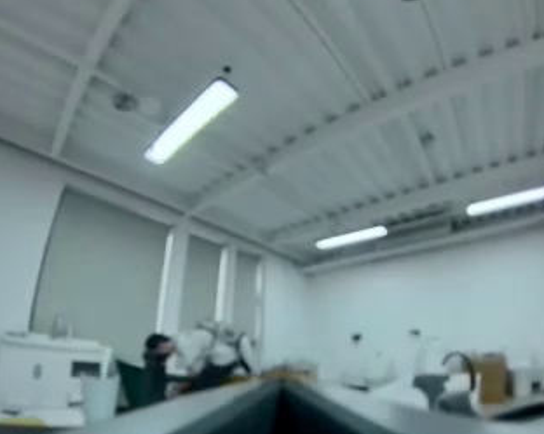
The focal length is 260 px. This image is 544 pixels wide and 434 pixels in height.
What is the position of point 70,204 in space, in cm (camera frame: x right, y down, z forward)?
(-237.9, -20.4, 268.6)

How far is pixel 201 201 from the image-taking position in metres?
3.53

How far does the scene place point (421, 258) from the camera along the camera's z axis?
4.18 metres

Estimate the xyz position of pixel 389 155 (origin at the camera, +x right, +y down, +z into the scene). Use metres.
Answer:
(1.286, -0.694, 2.743)

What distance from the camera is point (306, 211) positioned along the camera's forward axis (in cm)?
404.2

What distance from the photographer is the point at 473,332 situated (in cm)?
319.8

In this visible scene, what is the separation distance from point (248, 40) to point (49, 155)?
2.42m

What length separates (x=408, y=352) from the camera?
146.22 inches

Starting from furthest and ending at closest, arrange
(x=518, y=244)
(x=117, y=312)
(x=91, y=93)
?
(x=518, y=244)
(x=117, y=312)
(x=91, y=93)

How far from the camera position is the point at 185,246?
3698 mm

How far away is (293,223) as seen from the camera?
14.607 ft

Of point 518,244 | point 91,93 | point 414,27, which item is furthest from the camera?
point 518,244

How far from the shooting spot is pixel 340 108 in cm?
227.2

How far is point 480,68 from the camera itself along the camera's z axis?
1549 millimetres

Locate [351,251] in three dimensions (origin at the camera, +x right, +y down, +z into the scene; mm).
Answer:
(1512, 646, 4822)

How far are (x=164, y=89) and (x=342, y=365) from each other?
16.532ft

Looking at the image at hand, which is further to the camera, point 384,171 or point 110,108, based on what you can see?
point 384,171

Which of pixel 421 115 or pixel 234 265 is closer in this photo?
pixel 421 115

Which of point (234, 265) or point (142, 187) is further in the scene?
point (234, 265)

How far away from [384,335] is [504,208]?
114.68 inches

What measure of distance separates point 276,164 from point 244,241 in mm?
2145

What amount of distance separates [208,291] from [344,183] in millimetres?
2528

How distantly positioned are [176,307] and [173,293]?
0.645 feet
